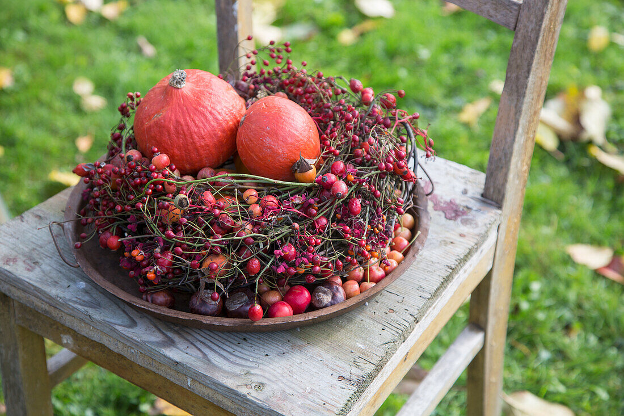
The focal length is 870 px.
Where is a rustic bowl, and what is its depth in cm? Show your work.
Position in the image: (131, 296)
Edge pixels: (84, 271), (396, 278)
Size in the image = √((396 - 84)² + (278 - 271)²) = 312 px
Actual size ≈ 29.1 cm
Depth = focal length × actual size / size in the image = 870 × 29.1 / 312 = 81.1 cm
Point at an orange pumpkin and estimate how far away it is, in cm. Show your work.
Position in the image: (190, 119)
Edge pixels: (134, 125), (244, 113)
Size in the image = √((244 - 134)² + (125 - 113)²) = 111 px
Actual size ≈ 10.2 cm
Depth = focal length × actual size / size in the image = 870 × 10.2 / 111 = 79.9 cm
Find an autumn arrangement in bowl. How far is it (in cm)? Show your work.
Position in the image: (253, 197)
Edge pixels: (68, 222), (432, 151)
Size in the image = √((432 - 68)² + (222 - 151)²) = 371 px
Actual size ≈ 33.9 cm
Depth = focal length × actual size / size in the image = 870 × 33.9 / 371 = 79.5 cm
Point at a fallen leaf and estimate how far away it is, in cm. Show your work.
Position in the image: (532, 406)
Edge pixels: (503, 399), (573, 412)
Size in the image = √((573 - 503)² + (412 - 399)²) = 71 px
Actual size ≈ 9.6 cm
Depth = focal length × actual size / size in the image = 870 × 9.6 / 71 = 117.6 cm
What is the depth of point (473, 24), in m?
1.783
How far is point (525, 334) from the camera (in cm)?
126.8
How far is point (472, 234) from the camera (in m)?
0.910
